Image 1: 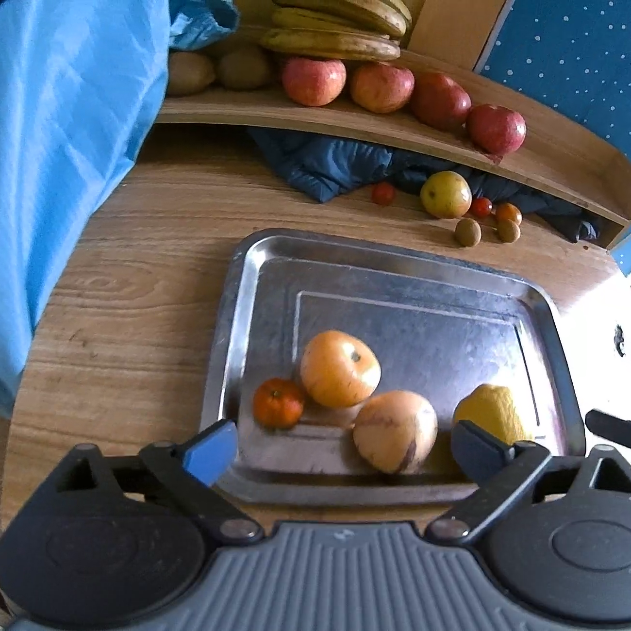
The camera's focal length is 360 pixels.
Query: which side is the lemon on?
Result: Right.
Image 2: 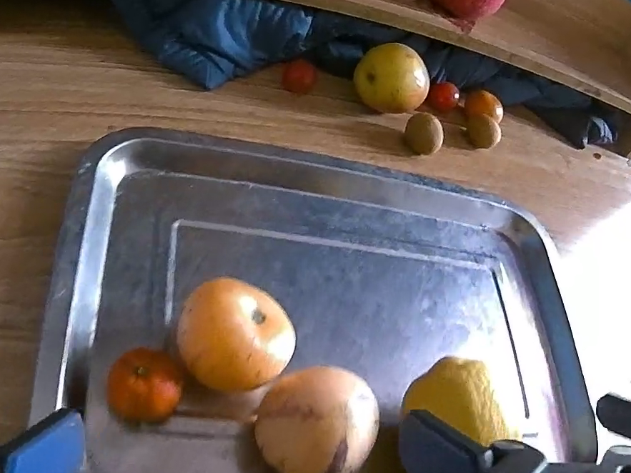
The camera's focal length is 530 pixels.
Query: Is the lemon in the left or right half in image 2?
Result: Right.
